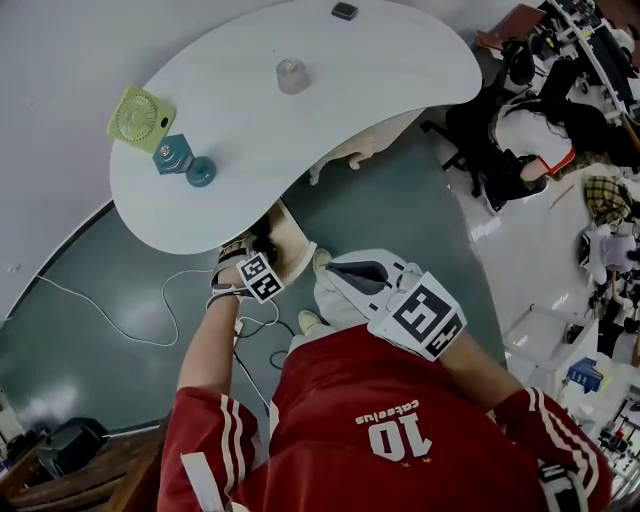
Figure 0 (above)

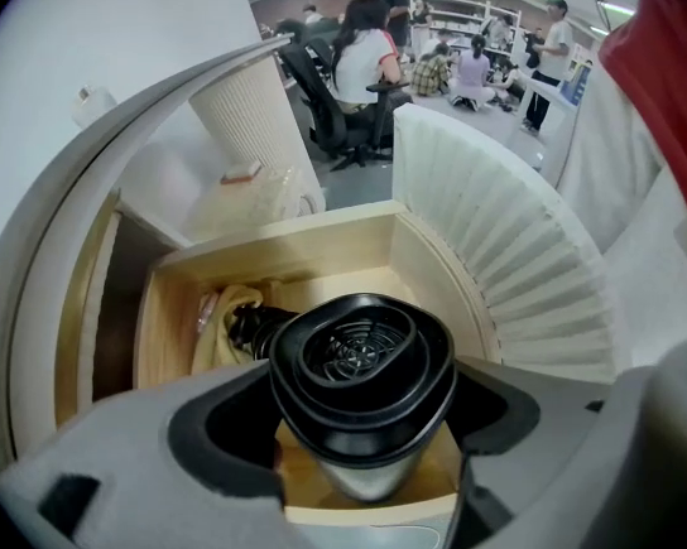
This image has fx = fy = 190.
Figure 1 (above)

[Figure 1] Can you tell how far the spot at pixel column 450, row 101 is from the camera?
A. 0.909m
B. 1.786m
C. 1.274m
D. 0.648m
B
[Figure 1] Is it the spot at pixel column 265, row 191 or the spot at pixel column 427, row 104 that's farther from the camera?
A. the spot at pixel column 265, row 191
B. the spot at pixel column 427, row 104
B
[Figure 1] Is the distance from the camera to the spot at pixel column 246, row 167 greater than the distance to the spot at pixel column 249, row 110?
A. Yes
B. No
A
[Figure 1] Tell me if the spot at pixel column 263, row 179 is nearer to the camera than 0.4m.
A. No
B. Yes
A
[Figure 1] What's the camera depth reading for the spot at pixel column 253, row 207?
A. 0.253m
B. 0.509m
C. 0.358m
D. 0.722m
B
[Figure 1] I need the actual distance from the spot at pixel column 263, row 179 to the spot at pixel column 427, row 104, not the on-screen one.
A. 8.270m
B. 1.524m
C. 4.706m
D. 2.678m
D
